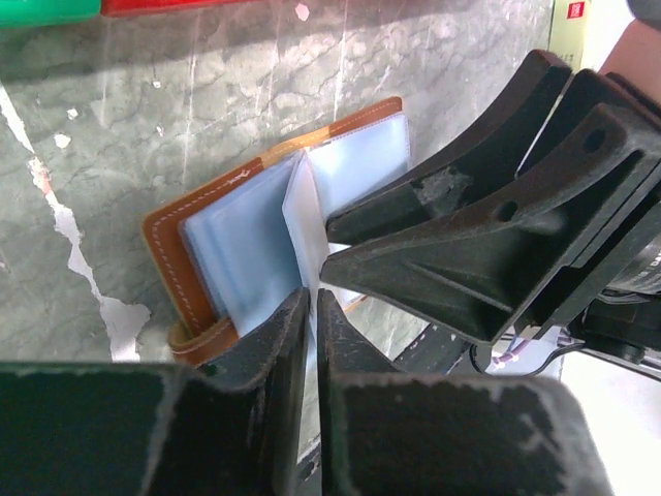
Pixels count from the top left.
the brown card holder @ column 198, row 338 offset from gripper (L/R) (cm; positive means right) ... -5.0
